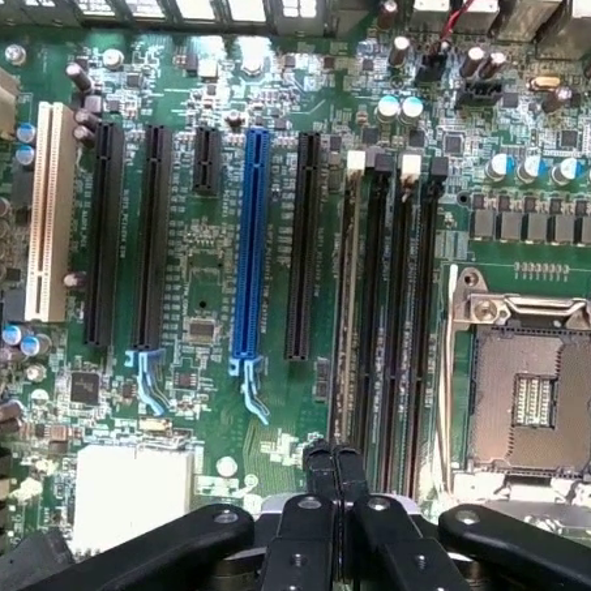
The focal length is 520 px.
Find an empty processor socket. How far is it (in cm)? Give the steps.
Position in the image: (535, 385)
Edges: (528, 474), (539, 328)
Size in the image = sqrt((539 - 528)^2 + (474 - 328)^2) = 146 px
Physical size ≈ 5.8 cm
Distance from the camera = focal length * physical size / size in the image = 520 * 5.8 / 146 = 20.7 cm
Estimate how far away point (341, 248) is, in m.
0.206
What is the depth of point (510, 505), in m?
0.197
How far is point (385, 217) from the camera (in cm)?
20.4
